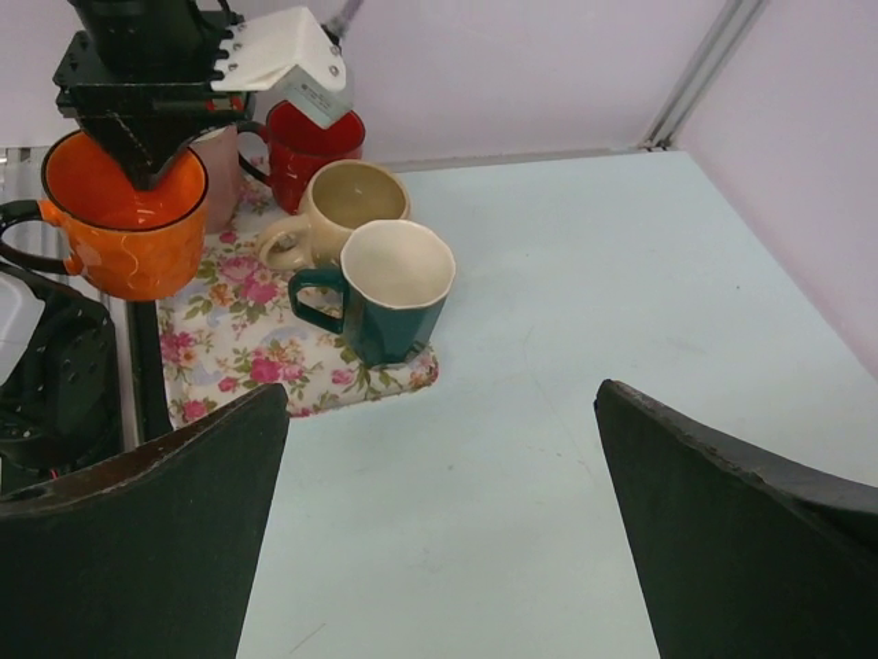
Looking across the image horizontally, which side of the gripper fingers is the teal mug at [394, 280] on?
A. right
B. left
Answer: B.
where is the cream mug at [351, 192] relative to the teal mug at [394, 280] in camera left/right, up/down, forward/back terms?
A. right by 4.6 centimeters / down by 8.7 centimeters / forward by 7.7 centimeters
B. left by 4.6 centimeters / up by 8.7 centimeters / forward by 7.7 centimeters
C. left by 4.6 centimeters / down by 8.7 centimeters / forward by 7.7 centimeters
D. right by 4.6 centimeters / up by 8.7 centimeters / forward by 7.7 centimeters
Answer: B.
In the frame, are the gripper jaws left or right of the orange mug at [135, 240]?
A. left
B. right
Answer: B.
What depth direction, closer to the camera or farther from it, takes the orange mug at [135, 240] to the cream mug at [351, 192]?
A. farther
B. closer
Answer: A.
